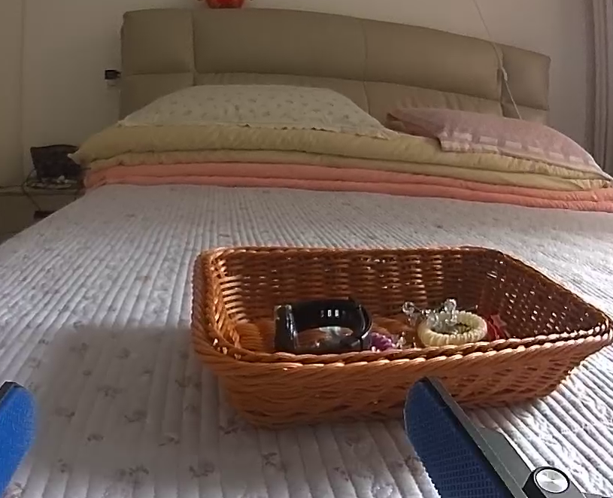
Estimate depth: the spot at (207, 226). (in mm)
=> 722 millimeters
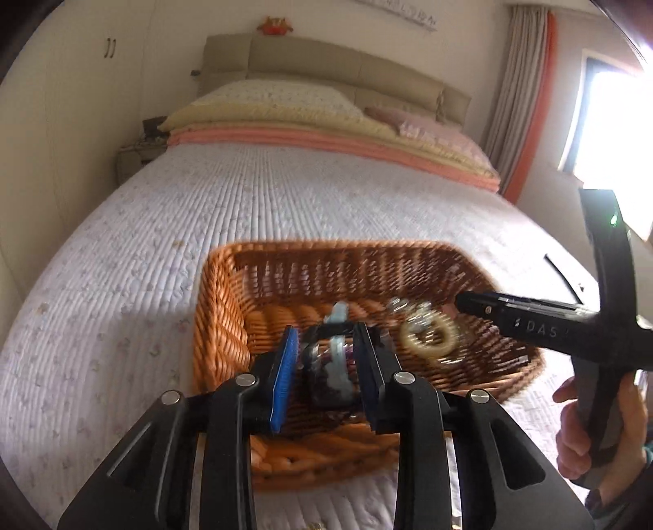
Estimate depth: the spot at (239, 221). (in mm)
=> 363 millimeters
